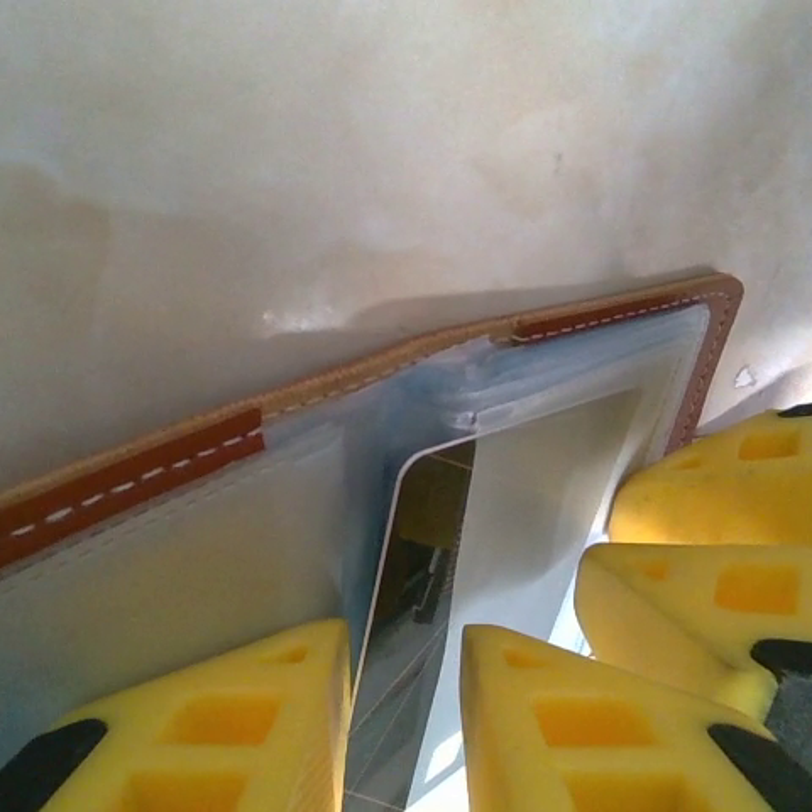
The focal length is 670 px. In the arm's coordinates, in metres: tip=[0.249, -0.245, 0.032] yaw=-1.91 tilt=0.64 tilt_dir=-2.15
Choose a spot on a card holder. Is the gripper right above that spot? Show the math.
Card holder: pixel (93, 498)
Going straight down, the gripper lands at: (388, 632)
Gap right in the image ≈ -0.031 m
Gap up in the image ≈ 0.036 m
Image right, in the arm's axes = (cos(yaw), sin(yaw)) = (cos(-1.91), sin(-1.91)) = (-0.333, -0.943)
Image up, in the arm's axes = (-sin(yaw), cos(yaw)) = (0.943, -0.333)
Move = gap right × image right + gap up × image up = -0.031 × (-0.333, -0.943) + 0.036 × (0.943, -0.333) = (0.044, 0.017) m
Goal = tip + move = (0.249, -0.245) + (0.044, 0.017) = (0.293, -0.228) m
Distance to move = √(0.044² + 0.017²) = 0.047 m
Lined up (within 0.02 m)? 0.047 ≥ 0.02, so no
